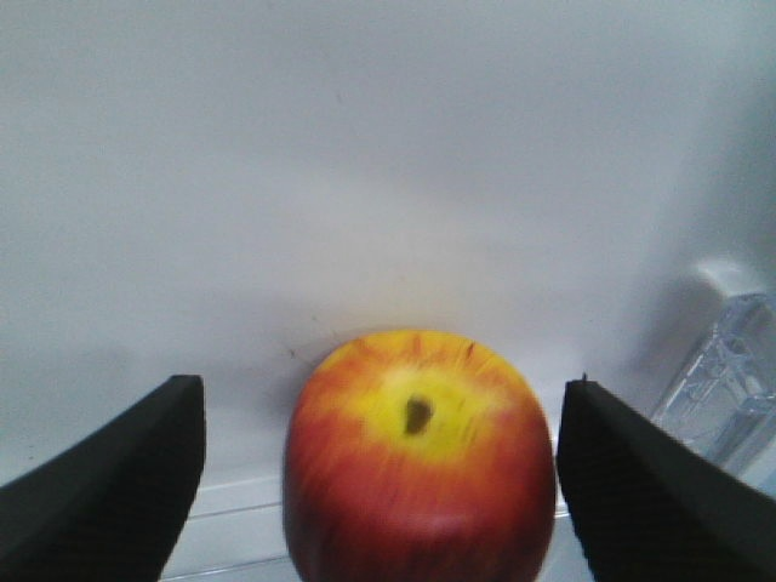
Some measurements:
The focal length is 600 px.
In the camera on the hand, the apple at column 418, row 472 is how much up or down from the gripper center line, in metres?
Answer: Down: 0.011 meters.
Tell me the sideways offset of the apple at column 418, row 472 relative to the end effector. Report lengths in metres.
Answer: Right: 0.007 meters.
